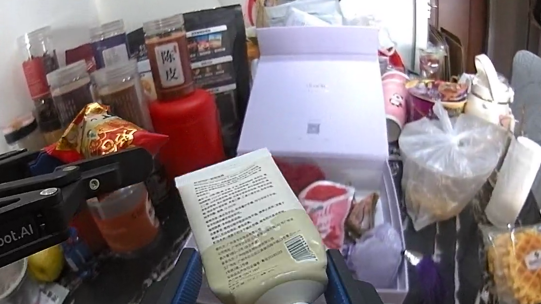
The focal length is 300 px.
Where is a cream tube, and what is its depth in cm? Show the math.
Position in the image: (261, 246)
Opposite edges: (205, 274), (319, 236)
Size in the image = √((319 − 205)² + (274 − 236)²) = 120 px
Actual size ≈ 4.7 cm
Distance from the camera = focal length × actual size ÷ size in the image = 300 × 4.7 ÷ 120 = 11.8 cm
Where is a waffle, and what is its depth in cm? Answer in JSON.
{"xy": [505, 266], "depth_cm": 22.9}
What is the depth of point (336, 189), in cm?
35.3
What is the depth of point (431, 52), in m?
0.694
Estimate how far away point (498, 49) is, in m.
2.346
